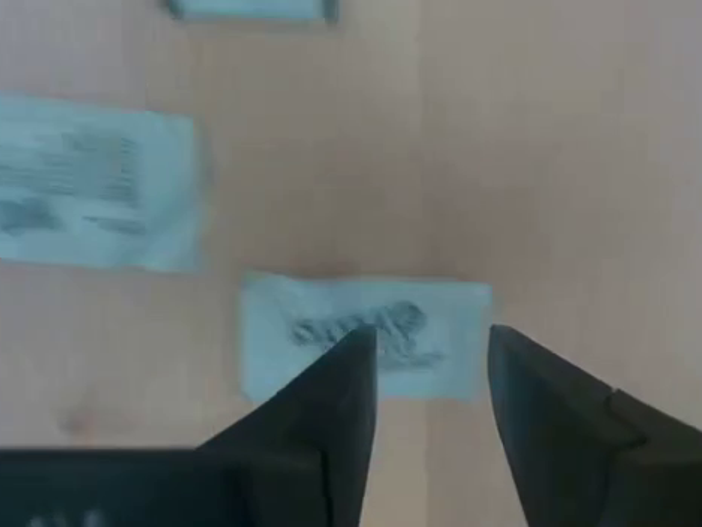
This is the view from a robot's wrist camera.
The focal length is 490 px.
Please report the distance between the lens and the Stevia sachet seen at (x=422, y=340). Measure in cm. It's 13.0 centimetres away.
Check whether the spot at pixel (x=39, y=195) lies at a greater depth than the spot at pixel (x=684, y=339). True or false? false
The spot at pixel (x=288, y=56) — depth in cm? Roughly 10.4 centimetres.
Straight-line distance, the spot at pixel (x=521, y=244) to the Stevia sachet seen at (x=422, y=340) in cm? roughly 3.6 centimetres
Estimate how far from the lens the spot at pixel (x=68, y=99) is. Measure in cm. The spot at pixel (x=68, y=99) sits about 10.5 centimetres away.
